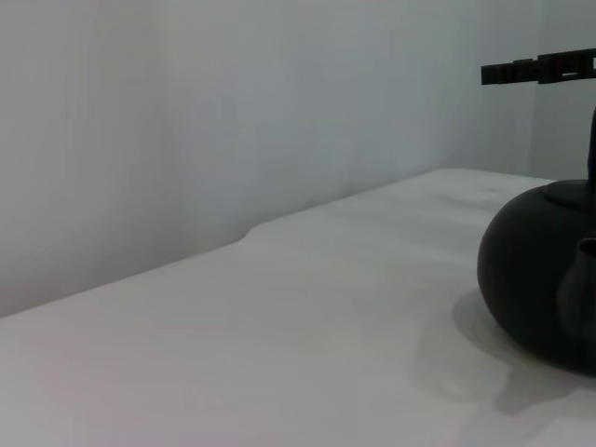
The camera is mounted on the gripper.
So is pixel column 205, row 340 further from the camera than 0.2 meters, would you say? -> yes
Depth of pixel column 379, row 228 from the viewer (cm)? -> 61.9 centimeters
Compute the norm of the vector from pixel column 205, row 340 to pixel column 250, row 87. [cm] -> 28.7 centimeters
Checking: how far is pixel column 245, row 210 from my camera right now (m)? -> 0.612 meters
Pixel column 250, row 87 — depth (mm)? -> 579 millimeters
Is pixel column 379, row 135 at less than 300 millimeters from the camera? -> no
